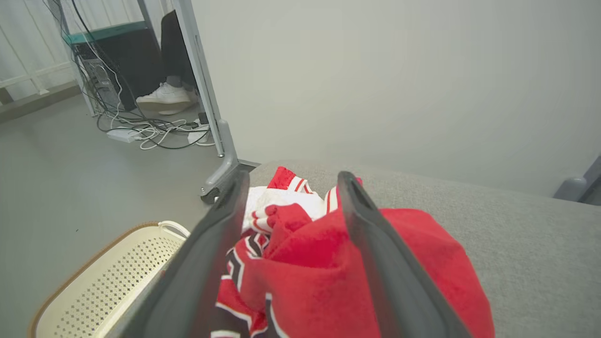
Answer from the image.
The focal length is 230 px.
(1) What is the real-world size of the white shoe near (x=170, y=97) at its longest?
Solution: 27.1 centimeters
(2) Length of the straight line joining the garment near (x=295, y=289) and the white shoe near (x=170, y=97)?
Solution: 145.3 centimeters
(3) The white shoe near (x=170, y=97) vs the garment near (x=295, y=289), which is nearer the lens?
Solution: The garment
